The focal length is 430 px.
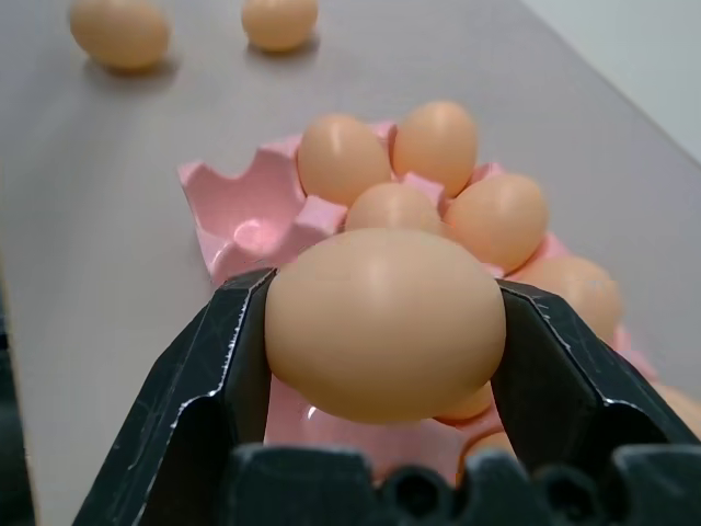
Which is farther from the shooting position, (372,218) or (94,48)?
(94,48)

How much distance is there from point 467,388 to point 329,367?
0.085 ft

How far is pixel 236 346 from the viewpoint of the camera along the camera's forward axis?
66 mm

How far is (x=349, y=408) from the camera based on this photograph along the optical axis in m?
0.077

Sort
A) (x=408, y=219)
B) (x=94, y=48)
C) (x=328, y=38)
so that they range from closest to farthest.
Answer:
(x=408, y=219) < (x=94, y=48) < (x=328, y=38)

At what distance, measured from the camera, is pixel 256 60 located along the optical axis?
26.9 cm

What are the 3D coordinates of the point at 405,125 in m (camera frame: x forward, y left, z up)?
(0.196, -0.027, 0.062)

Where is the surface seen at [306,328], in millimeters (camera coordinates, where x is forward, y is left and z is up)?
(76, 7, -12)

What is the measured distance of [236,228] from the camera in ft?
0.636

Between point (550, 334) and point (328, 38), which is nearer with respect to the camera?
point (550, 334)

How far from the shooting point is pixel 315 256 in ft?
0.282

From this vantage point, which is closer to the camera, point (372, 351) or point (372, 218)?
point (372, 351)

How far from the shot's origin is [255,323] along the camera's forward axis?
0.252ft

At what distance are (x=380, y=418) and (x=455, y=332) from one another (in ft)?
0.067

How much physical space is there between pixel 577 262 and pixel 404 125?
3.70 inches

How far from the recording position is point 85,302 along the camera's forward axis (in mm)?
167

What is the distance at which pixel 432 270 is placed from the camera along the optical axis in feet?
0.262

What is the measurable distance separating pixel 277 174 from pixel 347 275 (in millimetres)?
120

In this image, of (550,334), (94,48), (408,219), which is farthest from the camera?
(94,48)

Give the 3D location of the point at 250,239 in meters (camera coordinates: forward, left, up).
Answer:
(0.190, 0.042, 0.010)

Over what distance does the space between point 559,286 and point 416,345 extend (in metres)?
0.097

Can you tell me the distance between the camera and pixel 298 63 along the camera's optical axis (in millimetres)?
273

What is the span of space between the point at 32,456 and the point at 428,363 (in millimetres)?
140
